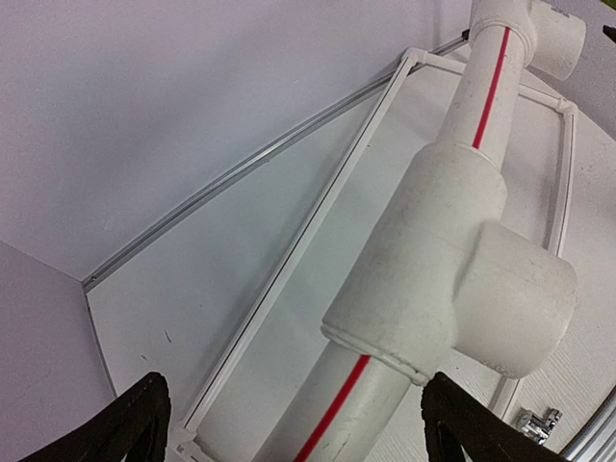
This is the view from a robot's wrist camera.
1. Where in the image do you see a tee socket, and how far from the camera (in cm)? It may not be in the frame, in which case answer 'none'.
501,290, 6.6 cm
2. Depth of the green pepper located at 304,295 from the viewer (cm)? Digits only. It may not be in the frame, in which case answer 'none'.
none
